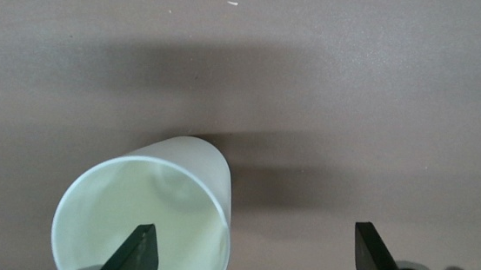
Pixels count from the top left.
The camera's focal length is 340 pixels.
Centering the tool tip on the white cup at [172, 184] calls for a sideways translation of 6 centimetres left.
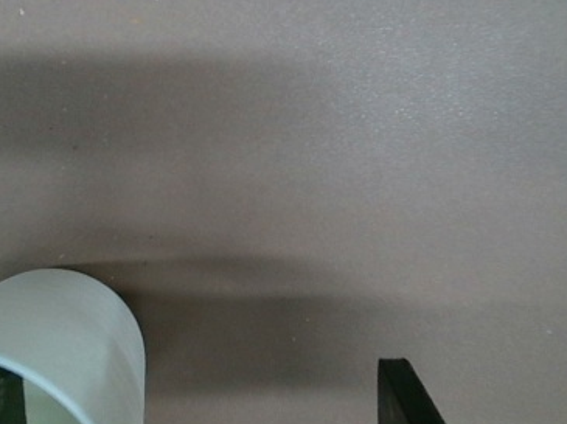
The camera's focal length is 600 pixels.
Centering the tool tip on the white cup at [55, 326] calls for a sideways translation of 3 centimetres left.
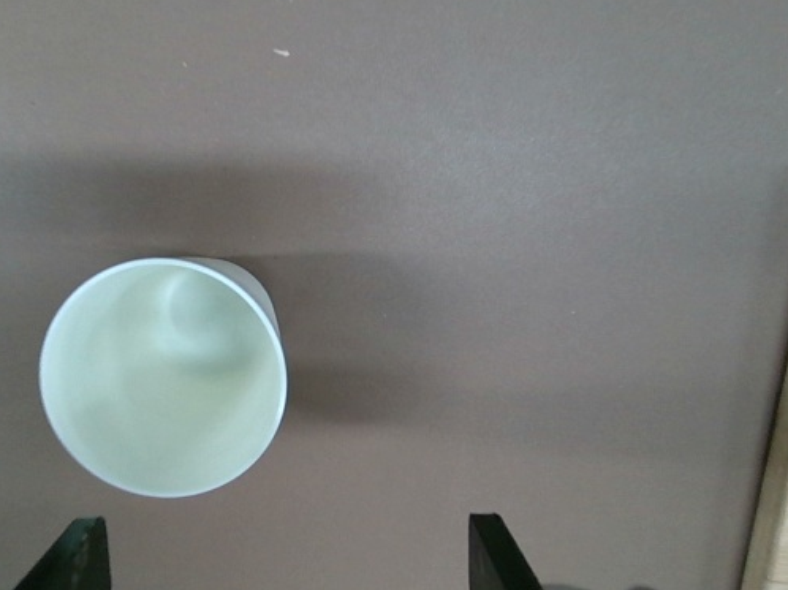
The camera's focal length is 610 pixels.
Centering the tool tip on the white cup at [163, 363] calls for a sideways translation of 6 centimetres left.
